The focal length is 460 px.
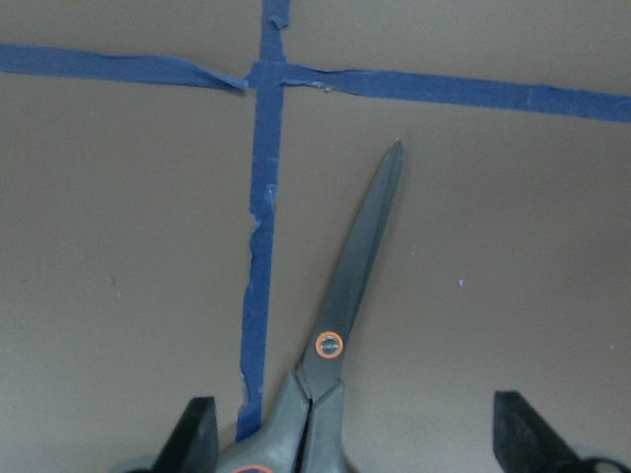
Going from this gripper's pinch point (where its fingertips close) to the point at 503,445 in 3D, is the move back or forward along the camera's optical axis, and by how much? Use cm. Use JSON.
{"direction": "back", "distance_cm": 2.2}

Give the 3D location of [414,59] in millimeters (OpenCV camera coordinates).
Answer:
(36, -66, 169)

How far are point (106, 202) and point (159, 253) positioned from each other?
27mm

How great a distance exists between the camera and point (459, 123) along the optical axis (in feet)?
0.568

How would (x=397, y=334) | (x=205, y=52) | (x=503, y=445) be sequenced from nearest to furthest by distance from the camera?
1. (x=503, y=445)
2. (x=205, y=52)
3. (x=397, y=334)

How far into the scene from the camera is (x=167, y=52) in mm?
164

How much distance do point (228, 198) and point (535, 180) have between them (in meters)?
0.119

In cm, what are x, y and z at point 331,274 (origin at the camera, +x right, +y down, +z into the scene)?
(0.6, 1.4, 18.0)

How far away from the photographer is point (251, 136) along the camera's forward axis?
0.558 feet

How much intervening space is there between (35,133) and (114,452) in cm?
13.0

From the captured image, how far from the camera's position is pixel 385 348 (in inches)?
7.32

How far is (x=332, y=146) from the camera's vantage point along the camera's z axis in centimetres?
17.2

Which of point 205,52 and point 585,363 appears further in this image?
point 585,363

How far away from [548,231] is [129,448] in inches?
7.52

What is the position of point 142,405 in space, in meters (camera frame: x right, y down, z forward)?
(-0.070, 0.068, 0.185)

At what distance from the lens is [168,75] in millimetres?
165

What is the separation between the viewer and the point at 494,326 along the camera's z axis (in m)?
0.187

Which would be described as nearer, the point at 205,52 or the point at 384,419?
the point at 205,52

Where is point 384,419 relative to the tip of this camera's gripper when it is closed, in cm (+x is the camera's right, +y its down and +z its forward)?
(1.6, 1.8, 3.1)

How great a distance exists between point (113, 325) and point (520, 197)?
166 mm

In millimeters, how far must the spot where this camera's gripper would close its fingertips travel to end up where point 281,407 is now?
34

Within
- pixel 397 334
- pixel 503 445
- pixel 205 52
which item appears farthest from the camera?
pixel 397 334

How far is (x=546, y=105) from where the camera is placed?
0.173 metres

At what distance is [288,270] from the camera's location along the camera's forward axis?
179 mm

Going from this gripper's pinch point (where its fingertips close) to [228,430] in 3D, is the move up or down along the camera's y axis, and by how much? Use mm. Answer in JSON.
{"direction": "down", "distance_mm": 21}

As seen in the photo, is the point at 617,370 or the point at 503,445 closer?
the point at 503,445

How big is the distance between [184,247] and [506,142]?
12.9 cm
